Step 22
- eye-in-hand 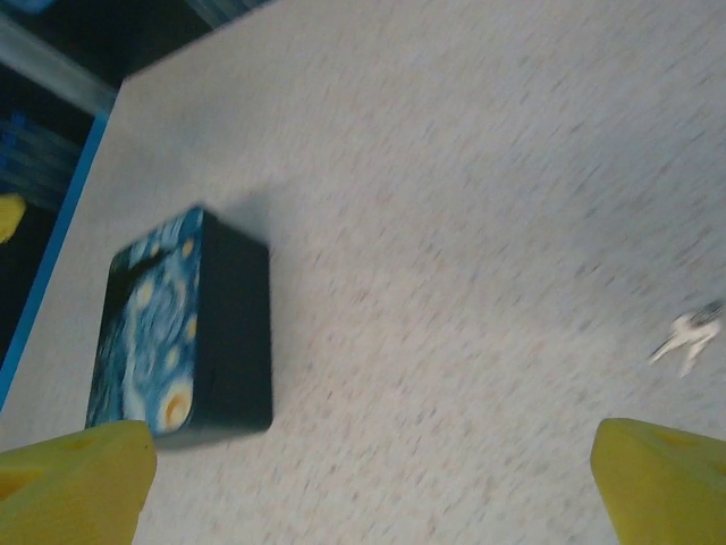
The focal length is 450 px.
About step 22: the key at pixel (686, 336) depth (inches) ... 8.4
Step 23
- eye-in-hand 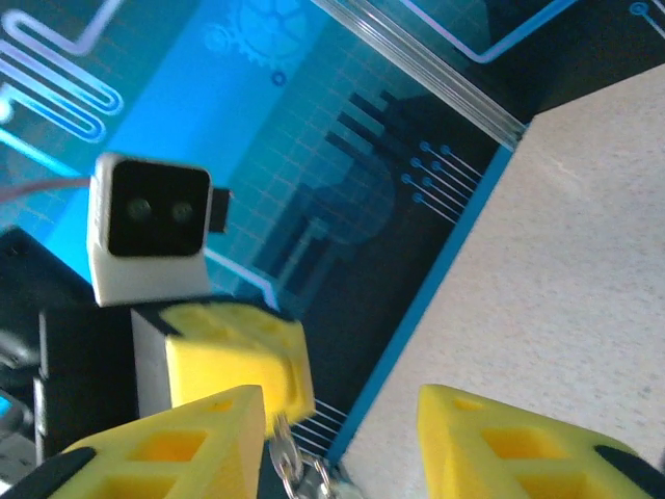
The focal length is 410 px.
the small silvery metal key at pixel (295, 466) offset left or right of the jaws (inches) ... left 0.5
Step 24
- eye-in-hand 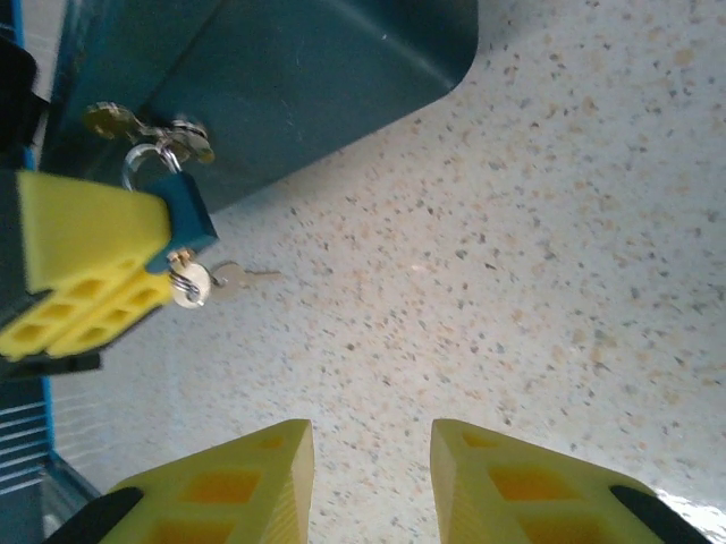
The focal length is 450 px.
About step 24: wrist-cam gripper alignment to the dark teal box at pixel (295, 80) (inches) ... left 0.8; up 2.7
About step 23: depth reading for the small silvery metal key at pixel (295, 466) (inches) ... 5.0
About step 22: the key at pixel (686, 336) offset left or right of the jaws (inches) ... right 6.1
